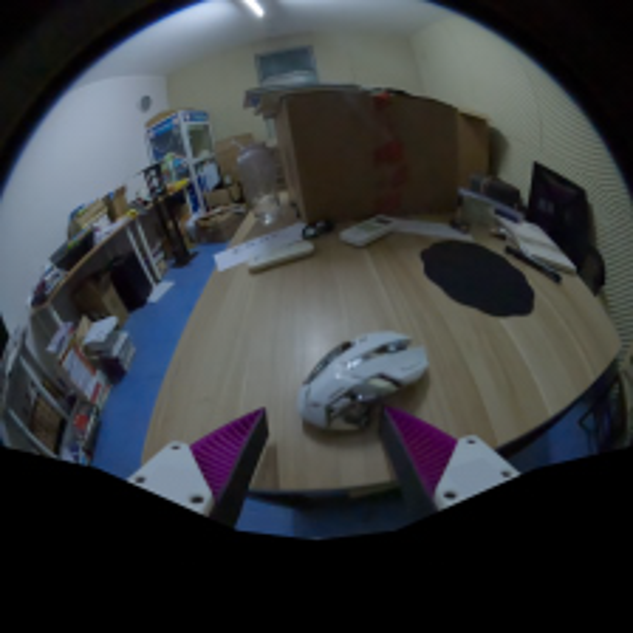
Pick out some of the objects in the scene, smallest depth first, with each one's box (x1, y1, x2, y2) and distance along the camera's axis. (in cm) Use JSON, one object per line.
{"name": "white computer mouse", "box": [297, 331, 427, 430], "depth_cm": 18.6}
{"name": "black mouse pad", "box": [421, 240, 534, 316], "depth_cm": 32.8}
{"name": "large cardboard box", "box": [277, 90, 458, 223], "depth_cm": 42.5}
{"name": "white remote control", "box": [249, 240, 314, 271], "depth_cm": 42.7}
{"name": "white remote control", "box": [339, 215, 396, 246], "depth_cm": 45.1}
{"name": "white paper sheet", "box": [393, 220, 472, 243], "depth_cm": 47.9}
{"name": "clear plastic bottle", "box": [237, 144, 280, 226], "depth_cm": 49.1}
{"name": "large cardboard box", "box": [215, 133, 254, 181], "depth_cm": 253.1}
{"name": "large cardboard box", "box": [203, 189, 232, 209], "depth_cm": 273.0}

